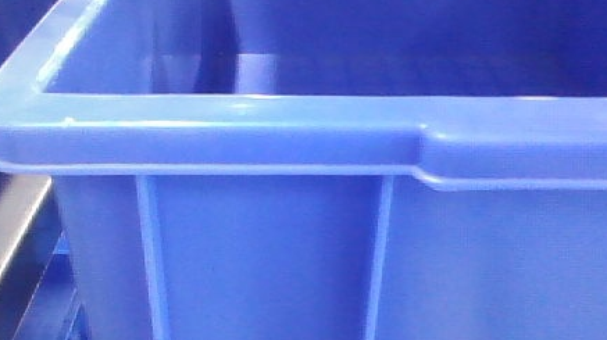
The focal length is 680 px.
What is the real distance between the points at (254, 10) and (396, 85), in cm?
14.9
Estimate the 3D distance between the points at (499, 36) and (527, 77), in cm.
5.5
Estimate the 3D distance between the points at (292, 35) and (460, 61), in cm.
15.7
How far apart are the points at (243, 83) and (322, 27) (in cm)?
10.1
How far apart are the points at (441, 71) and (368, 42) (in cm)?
7.3
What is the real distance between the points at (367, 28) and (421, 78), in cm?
7.4
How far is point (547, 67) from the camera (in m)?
0.616
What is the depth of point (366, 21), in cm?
62.8
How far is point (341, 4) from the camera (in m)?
0.620
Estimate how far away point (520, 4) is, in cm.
61.8
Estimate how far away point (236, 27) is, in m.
0.634
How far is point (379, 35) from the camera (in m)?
0.630
